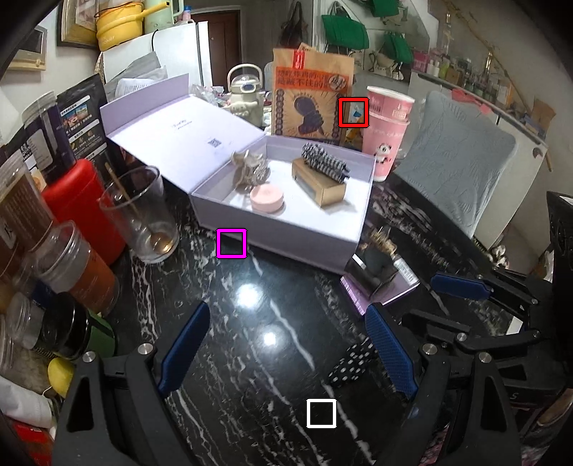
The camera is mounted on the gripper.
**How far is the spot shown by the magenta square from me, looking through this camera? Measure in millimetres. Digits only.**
291

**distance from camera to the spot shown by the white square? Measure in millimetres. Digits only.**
157

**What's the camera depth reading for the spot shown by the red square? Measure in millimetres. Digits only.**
1807

